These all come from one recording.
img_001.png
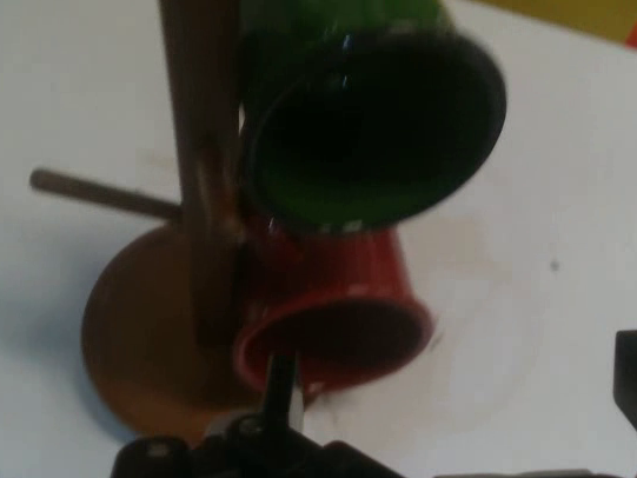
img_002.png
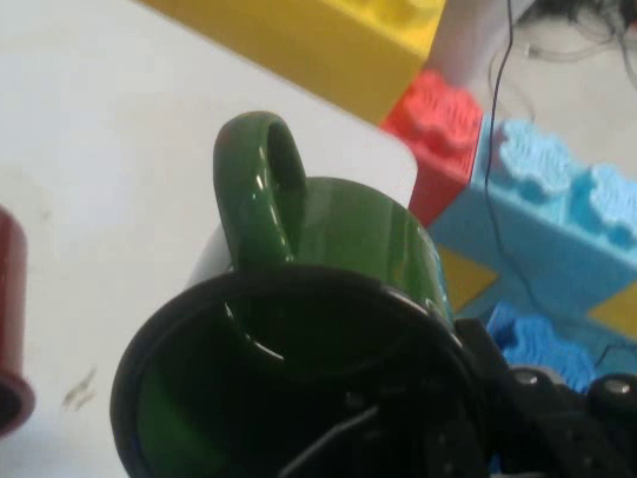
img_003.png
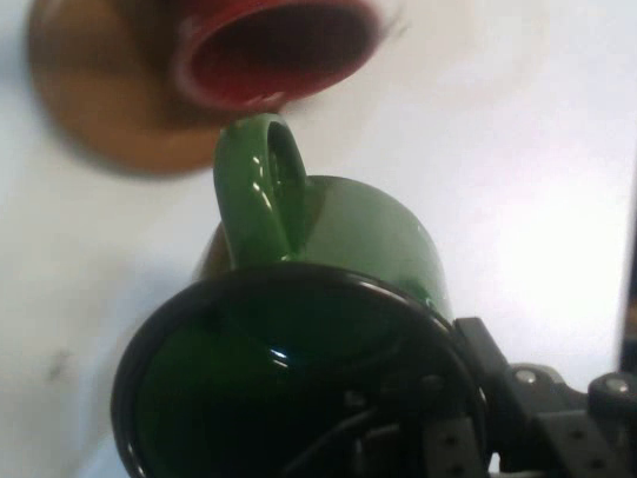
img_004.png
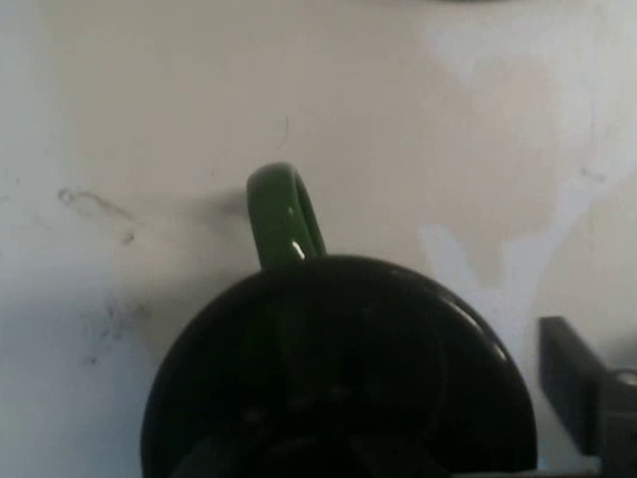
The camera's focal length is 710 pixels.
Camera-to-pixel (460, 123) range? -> about 8 inches
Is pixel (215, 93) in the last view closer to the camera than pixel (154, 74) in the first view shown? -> yes
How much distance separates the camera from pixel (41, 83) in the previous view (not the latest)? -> about 15 inches
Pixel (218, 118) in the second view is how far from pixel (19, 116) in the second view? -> about 5 inches
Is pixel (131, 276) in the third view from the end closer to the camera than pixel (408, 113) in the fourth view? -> no
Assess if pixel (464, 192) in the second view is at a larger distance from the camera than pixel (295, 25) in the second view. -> yes
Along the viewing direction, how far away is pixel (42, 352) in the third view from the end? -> about 15 inches
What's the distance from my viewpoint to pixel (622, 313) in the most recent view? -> about 8 inches
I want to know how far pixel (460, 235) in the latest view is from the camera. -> about 8 inches
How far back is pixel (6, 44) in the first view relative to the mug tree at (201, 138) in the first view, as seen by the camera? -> about 11 inches
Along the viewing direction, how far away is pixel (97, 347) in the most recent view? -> about 9 inches
